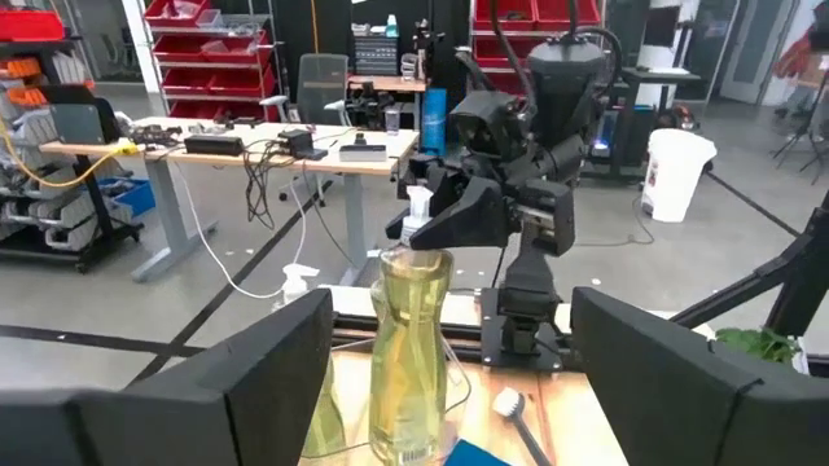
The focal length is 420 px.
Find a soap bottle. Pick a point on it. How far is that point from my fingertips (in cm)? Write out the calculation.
Where the fingertips would meet: at (456, 310), depth: about 11.0 cm
Soap bottle: at (407, 401), depth: about 38.3 cm
Forward = object depth - fingertip depth = 38.3 - 11.0 = 27.3 cm
Right of the fingertips: about -2.0 cm
Down from the fingertips: about 13.2 cm
Total distance = sqrt(forward^2 + right^2 + down^2) = sqrt(27.3^2 + (-2.0)^2 + 13.2^2) = 30.4 cm
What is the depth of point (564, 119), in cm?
37.0
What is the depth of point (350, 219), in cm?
237.4
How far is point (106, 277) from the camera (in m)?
2.421
